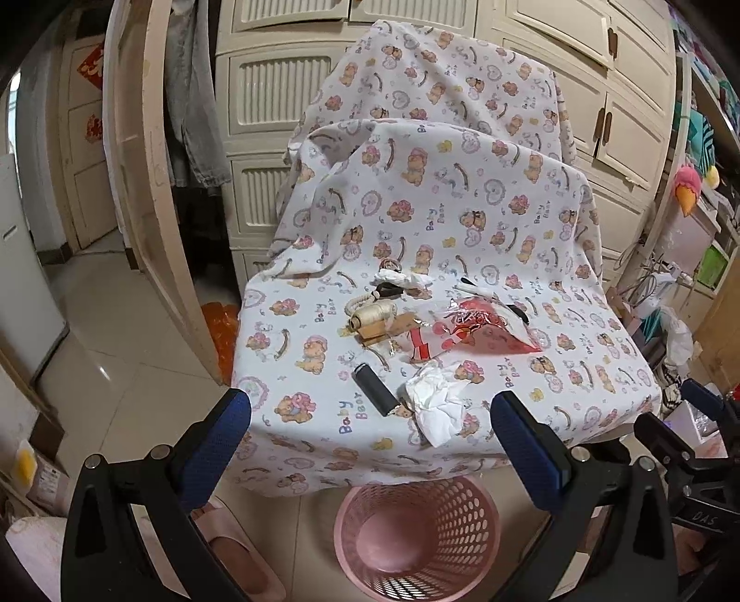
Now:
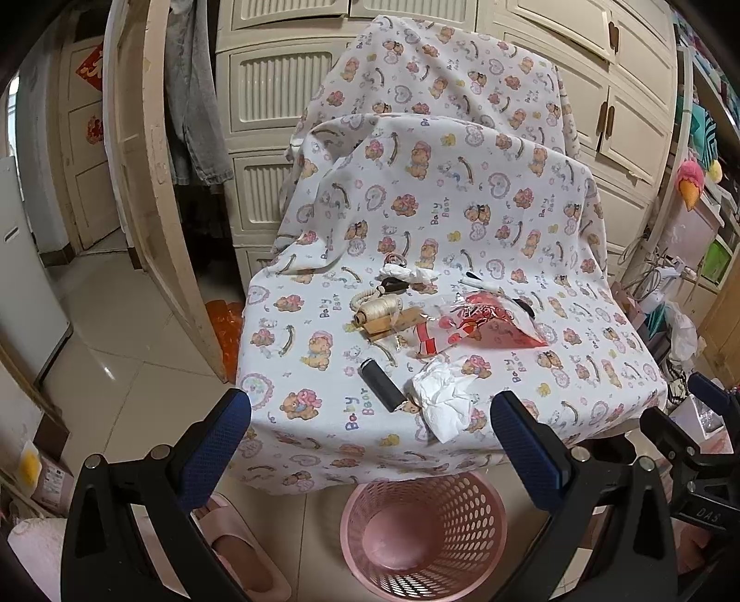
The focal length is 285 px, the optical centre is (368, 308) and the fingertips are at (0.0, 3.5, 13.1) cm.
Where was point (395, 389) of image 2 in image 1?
[389, 394]
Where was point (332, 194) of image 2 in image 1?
[329, 199]
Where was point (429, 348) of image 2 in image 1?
[423, 353]
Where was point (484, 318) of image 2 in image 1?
[477, 324]
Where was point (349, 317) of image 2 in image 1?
[343, 322]
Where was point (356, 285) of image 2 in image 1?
[351, 290]
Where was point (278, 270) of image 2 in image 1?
[274, 274]
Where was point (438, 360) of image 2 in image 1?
[431, 365]
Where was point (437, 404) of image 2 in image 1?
[430, 408]
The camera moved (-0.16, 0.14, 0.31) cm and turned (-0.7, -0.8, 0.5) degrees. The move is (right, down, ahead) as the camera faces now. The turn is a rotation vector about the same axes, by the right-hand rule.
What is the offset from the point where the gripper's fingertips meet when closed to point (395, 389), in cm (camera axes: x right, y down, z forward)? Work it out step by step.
Same point in image 1: (389, 394)
Lens distortion: small
Without the rotation = (389, 394) rotated by (0.7, 0.8, -0.5) degrees = (394, 390)
Shift in x = 394 - 395 = -1 px, too small to triangulate
Depth: about 23.0 cm
Right of the camera: about 2.3 cm
Down from the camera: about 6.7 cm
Offset = (right, down, depth) - fingertips = (2.3, 6.7, 23.0) - (0.0, 3.5, 13.1) = (2.3, 3.2, 9.9) cm
Is that point where the fingertips would close? no
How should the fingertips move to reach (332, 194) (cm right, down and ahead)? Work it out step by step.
Same point in image 1: (329, 199)
Lens distortion: small
Without the rotation = (329, 199) rotated by (0.7, 0.8, -0.5) degrees = (332, 196)
Shift in y = 196 - 194 = 2 px, too small to triangulate
Depth: about 32.2 cm
Right of the camera: about -4.3 cm
Down from the camera: about -13.8 cm
Offset = (right, down, depth) - fingertips = (-4.3, -13.8, 32.2) - (0.0, 3.5, 13.1) = (-4.3, -17.3, 19.1) cm
Is that point where the fingertips would close? no
